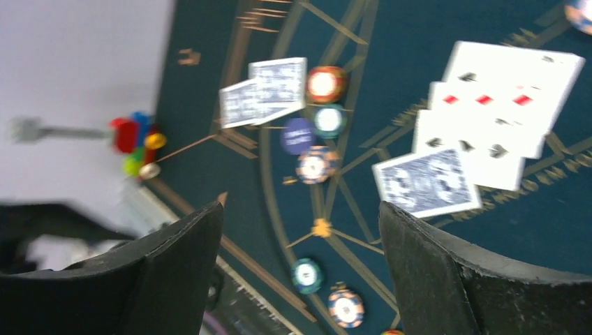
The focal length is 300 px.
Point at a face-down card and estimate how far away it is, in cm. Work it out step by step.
Position in the image: (428, 181)
Edge pixels: (379, 196), (469, 175)
Apparent size = sqrt((469 - 379)^2 + (196 - 175)^2) = 92 px
Real size ≈ 9.0 cm
Depth = focal length * real size / apparent size = 300 * 9.0 / 92 = 29.3 cm
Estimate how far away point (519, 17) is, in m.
0.25
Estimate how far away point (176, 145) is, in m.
0.58
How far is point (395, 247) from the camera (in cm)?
12.3
